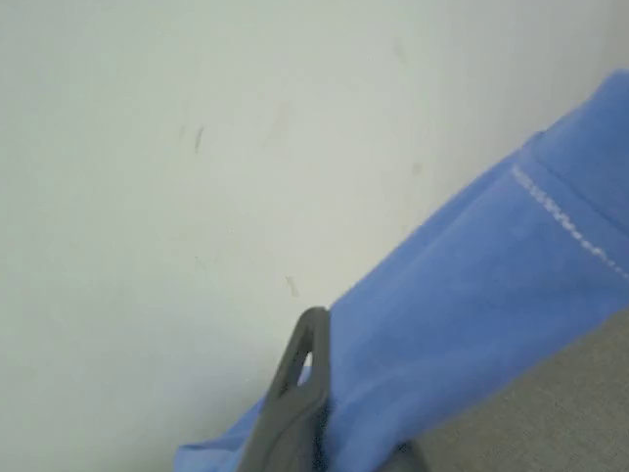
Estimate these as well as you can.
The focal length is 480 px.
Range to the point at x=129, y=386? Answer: Estimated at 34.0 centimeters.
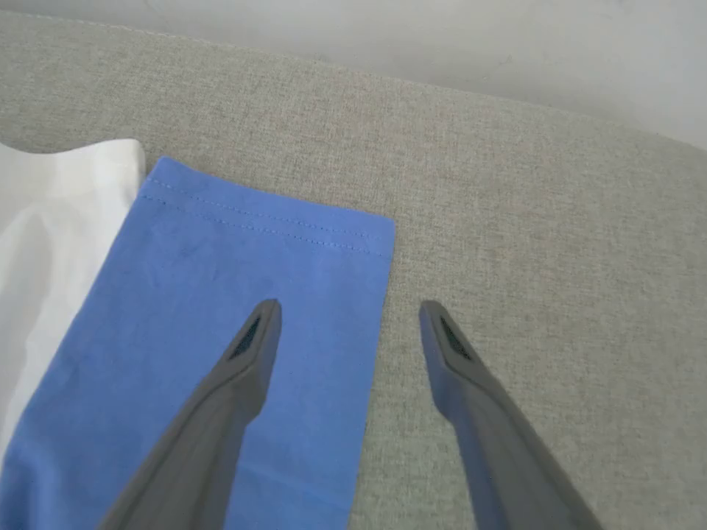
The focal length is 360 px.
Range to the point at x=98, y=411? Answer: Estimated at 13.3 centimeters.
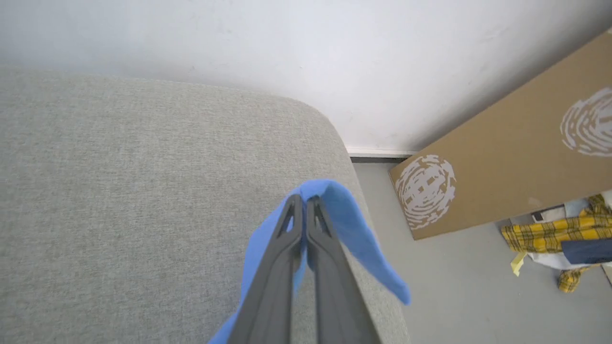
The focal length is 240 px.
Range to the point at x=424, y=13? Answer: Estimated at 32.1 centimeters.
